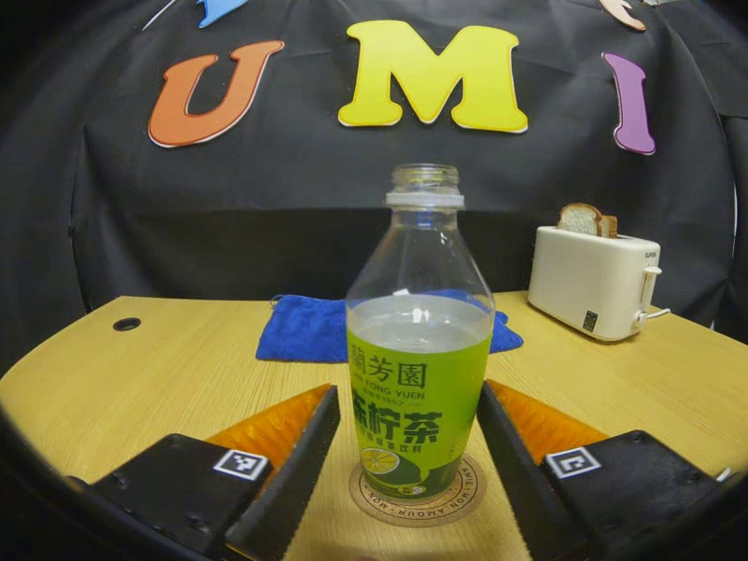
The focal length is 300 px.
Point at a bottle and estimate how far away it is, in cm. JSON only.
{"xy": [420, 298], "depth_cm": 10.3}
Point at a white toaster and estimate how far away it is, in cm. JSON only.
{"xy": [595, 273], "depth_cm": 34.0}
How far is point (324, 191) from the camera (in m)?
0.431
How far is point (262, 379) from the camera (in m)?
0.254
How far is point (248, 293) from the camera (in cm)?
47.1
